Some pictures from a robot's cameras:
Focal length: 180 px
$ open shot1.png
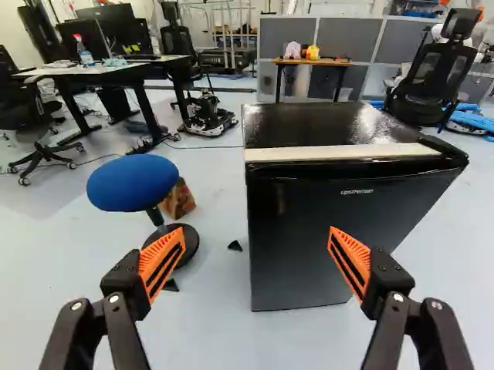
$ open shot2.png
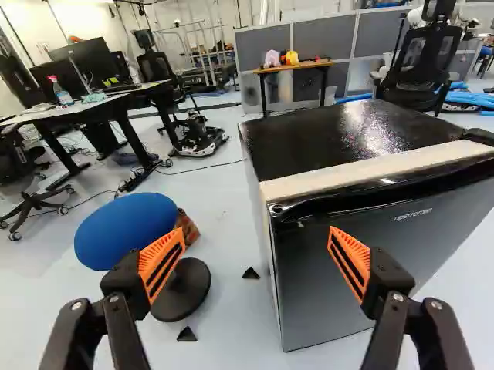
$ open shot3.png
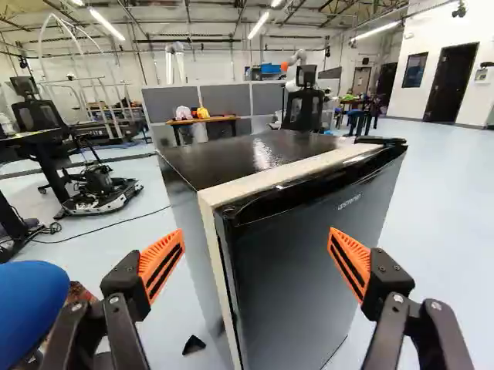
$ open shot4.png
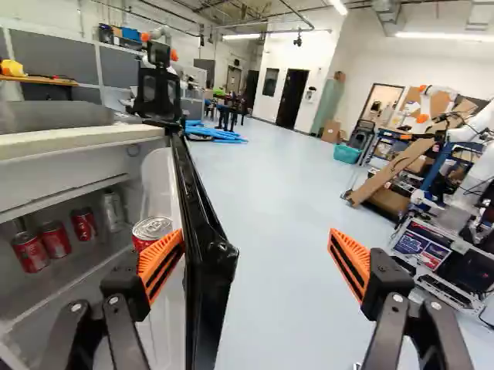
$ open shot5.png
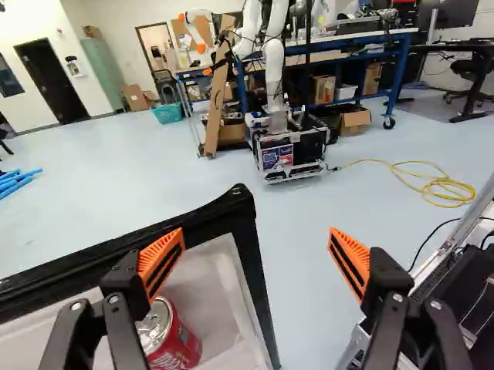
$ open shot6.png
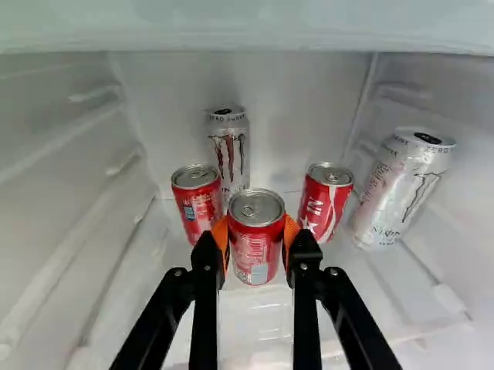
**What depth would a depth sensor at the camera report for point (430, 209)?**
22.0 cm

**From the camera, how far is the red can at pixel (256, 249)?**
17.2 cm

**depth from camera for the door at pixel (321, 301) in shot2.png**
44.8 cm

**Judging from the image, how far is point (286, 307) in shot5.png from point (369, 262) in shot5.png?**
85.8 cm

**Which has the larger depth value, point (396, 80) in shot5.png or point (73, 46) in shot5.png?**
Point (73, 46) in shot5.png

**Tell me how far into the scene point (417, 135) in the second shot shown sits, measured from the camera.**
36.4 cm

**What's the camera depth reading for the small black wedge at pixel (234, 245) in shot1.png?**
109.6 cm

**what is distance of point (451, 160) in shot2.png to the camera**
29.0 cm

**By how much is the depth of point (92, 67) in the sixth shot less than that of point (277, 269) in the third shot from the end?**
91.5 cm

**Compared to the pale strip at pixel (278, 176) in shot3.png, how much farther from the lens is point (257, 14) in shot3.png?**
545.0 cm

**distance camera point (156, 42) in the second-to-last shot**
547.9 cm

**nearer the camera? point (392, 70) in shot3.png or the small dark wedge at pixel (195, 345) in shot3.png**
The small dark wedge at pixel (195, 345) in shot3.png

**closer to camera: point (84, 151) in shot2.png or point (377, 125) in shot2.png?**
Point (377, 125) in shot2.png

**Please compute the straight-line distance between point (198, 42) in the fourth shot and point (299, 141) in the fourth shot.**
564.1 cm

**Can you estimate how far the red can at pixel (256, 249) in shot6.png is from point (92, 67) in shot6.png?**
27.6 cm

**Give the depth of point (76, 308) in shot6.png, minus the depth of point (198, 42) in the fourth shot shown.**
-672.7 cm

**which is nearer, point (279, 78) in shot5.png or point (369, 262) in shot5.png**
Point (369, 262) in shot5.png

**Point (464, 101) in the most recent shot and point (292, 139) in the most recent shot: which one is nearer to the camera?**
Point (464, 101) in the most recent shot

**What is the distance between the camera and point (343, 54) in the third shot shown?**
694.0 cm

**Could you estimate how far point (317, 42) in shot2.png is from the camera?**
231.6 cm

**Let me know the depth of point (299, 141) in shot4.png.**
536.9 cm

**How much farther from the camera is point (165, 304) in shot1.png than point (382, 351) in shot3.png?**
77.9 cm

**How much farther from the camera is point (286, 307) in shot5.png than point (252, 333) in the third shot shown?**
55.6 cm

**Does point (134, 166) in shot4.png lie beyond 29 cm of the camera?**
Yep

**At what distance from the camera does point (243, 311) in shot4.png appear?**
86.4 cm

